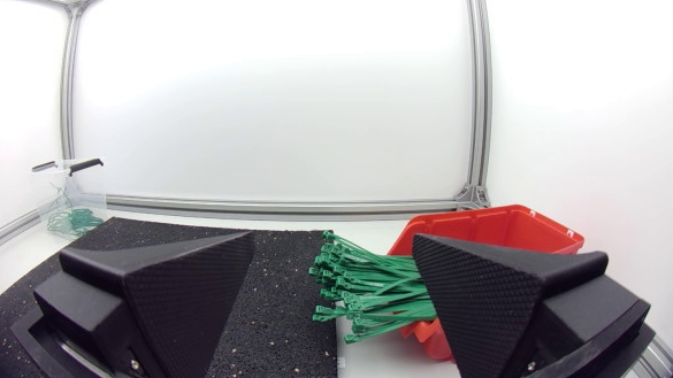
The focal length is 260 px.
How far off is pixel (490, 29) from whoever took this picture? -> About 47 cm.
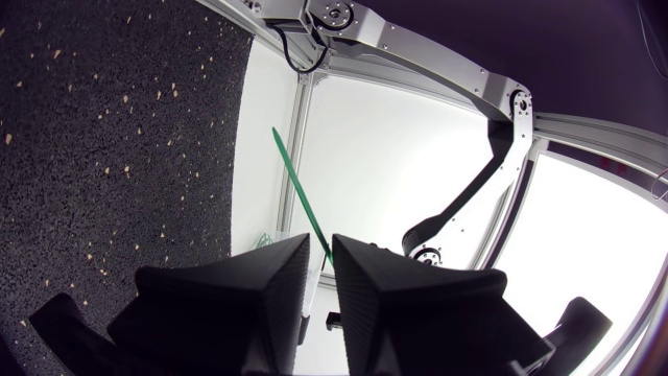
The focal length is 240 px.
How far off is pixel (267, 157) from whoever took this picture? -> About 55 cm.
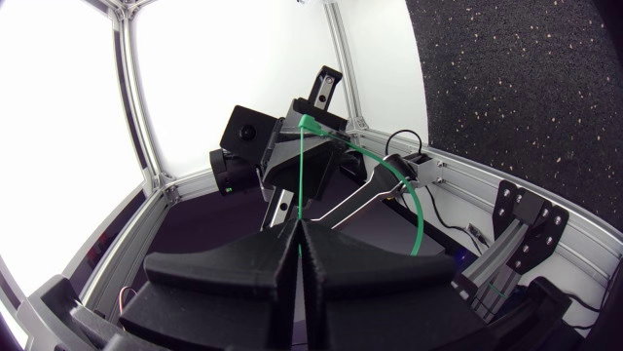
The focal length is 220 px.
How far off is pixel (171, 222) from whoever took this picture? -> About 259 cm.
